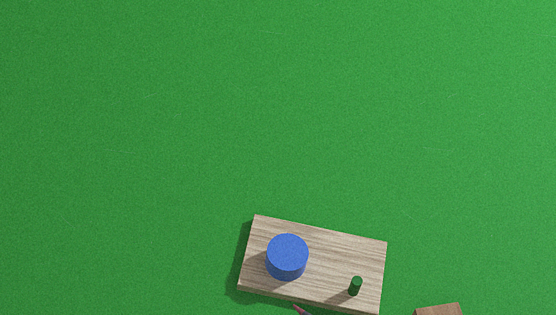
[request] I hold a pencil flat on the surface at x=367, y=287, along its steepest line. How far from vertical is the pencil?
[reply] 90 deg
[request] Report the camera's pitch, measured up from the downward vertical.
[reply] 35 deg
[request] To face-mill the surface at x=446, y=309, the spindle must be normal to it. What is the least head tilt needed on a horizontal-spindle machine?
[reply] 90 deg
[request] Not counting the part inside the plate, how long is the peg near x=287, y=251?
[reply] 2 centimeters
